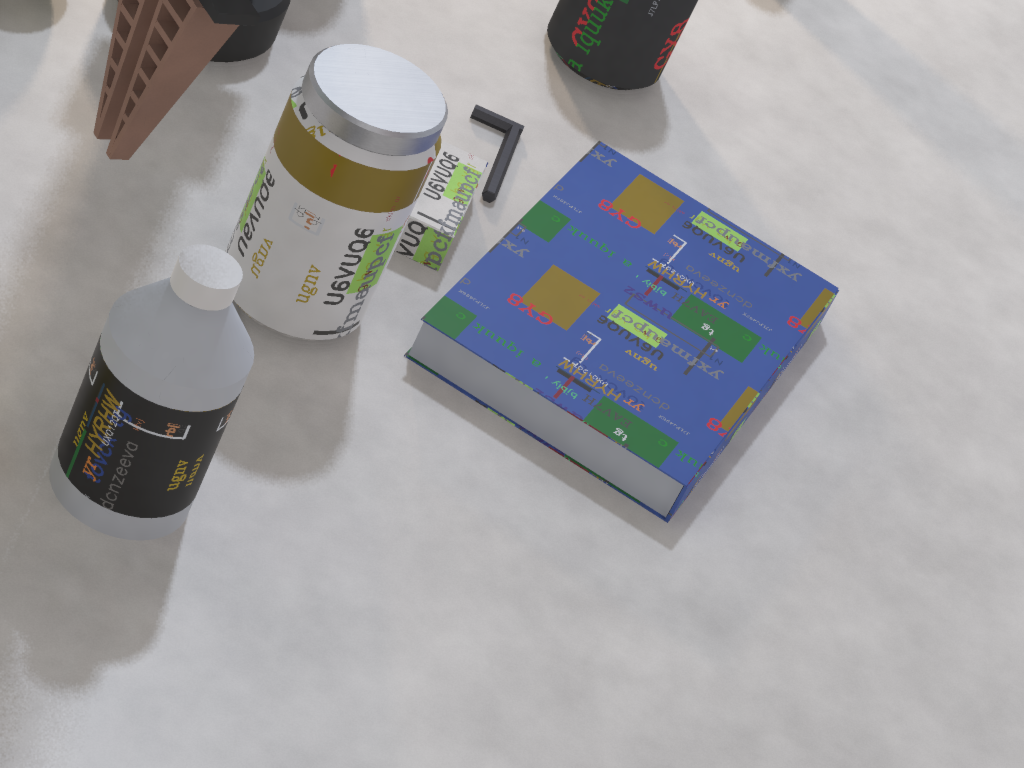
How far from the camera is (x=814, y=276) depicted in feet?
5.930

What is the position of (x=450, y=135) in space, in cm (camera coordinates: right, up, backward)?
(-3.5, 14.3, -182.5)

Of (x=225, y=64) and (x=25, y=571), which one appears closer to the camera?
(x=25, y=571)

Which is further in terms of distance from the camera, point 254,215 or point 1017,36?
point 1017,36

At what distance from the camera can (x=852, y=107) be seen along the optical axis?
2.021m

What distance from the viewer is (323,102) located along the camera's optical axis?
1550 mm

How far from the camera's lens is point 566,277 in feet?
5.627

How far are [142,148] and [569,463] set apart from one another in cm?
29.1

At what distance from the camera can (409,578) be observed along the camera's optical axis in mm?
1527

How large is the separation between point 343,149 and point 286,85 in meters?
0.257

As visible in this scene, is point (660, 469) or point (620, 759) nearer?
point (620, 759)

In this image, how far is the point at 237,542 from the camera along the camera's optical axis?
150.0 centimetres

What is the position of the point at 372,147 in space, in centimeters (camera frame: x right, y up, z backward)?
(-6.8, 11.6, -155.2)

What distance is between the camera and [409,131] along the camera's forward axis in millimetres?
1555

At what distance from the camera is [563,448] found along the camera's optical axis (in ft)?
5.387

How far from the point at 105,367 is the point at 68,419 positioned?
53mm

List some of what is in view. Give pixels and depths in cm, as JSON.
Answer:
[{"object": "jar", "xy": [336, 191], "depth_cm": 156.6}, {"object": "bottle", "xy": [155, 400], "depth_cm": 142.0}]

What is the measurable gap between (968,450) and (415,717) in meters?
0.460
